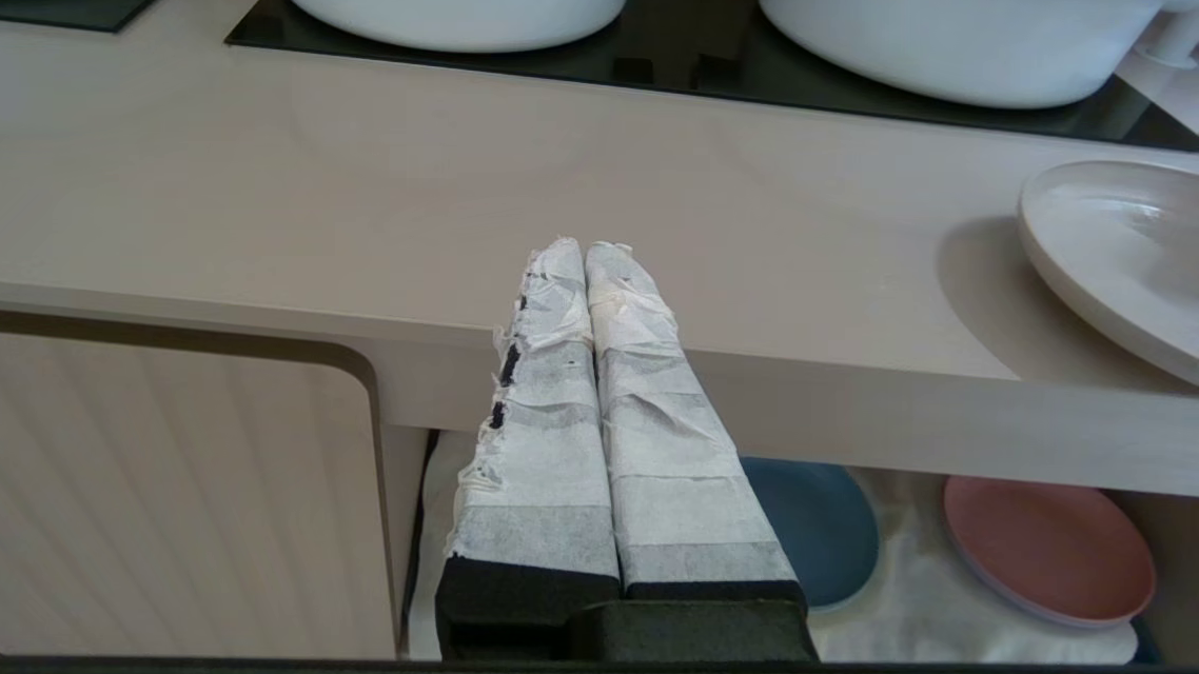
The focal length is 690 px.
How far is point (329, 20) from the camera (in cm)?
54.5
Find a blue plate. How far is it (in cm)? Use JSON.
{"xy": [825, 530], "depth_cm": 74.3}
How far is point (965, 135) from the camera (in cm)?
53.9
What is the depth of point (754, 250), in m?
0.402
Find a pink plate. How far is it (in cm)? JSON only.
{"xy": [1046, 547], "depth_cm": 74.3}
